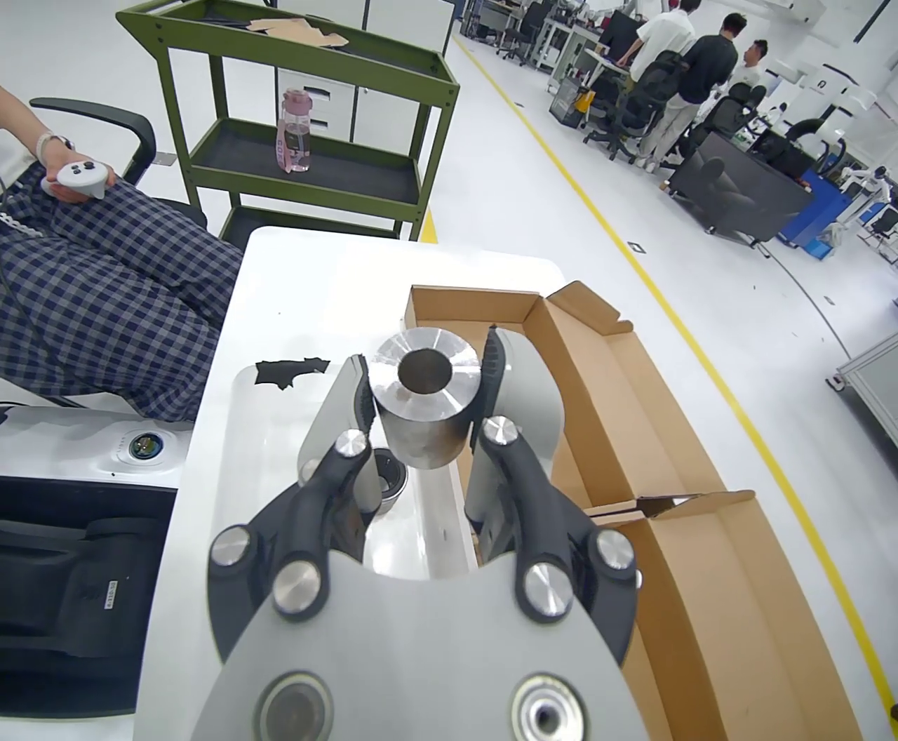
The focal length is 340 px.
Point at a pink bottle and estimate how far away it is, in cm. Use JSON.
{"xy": [295, 131], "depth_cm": 95.4}
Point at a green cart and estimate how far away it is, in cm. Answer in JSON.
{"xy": [295, 61], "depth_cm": 66.5}
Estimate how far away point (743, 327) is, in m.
1.836
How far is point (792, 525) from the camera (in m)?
1.122
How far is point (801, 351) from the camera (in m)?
1.850
